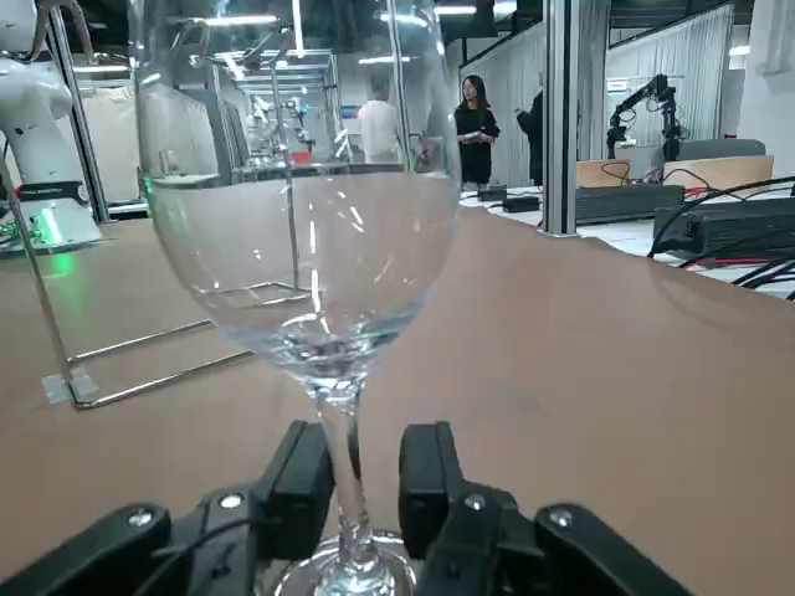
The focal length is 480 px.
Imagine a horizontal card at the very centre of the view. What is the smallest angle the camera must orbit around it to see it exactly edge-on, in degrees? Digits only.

17

